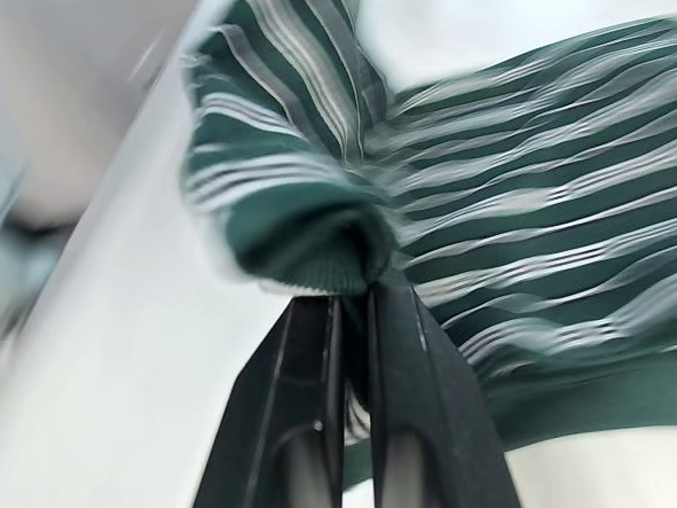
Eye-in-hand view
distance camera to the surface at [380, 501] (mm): 56
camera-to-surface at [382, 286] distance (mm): 70
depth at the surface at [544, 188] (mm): 192
